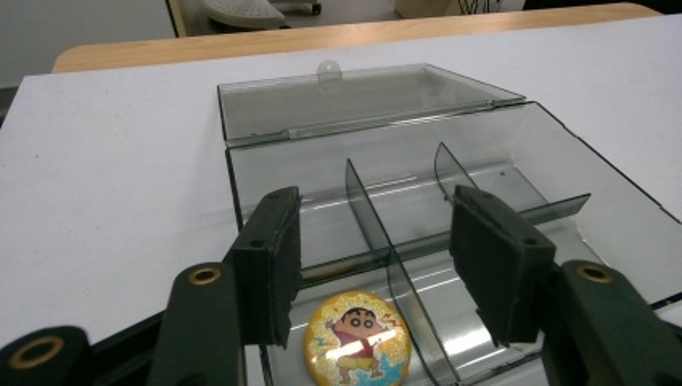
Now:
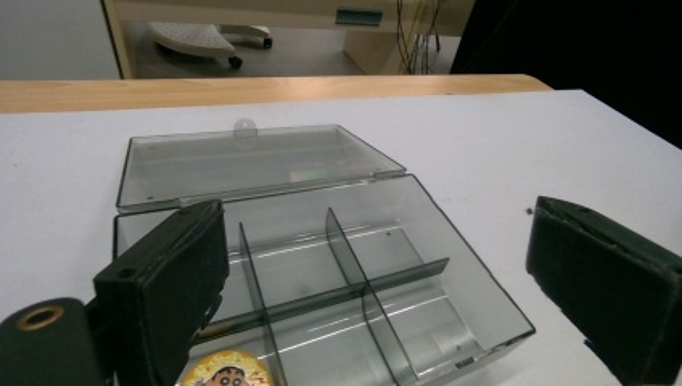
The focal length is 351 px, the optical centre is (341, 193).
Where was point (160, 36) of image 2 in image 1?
[212, 11]
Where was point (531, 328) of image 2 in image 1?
out of view
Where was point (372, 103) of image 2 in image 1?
[458, 41]
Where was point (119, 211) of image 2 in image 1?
[227, 145]
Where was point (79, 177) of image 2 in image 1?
[174, 125]
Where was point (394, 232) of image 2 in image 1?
[509, 171]
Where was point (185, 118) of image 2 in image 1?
[266, 65]
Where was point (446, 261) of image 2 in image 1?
[586, 197]
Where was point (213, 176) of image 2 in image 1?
[304, 119]
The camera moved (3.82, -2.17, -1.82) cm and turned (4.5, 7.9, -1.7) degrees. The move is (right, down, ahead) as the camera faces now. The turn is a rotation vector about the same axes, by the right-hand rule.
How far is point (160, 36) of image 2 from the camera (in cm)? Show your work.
Same point in image 1: (212, 11)
Lens distortion: small
Corrected for the turn = (212, 11) rotated by (-4.5, -7.9, 1.7) degrees = (165, 30)
Parallax in y = 30 - 36 = -6 px, too small to triangulate
Estimated depth ≈ 158.2 cm
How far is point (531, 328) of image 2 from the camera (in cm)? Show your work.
Same point in image 1: out of view, so can't triangulate
Estimated depth ≈ 17.2 cm
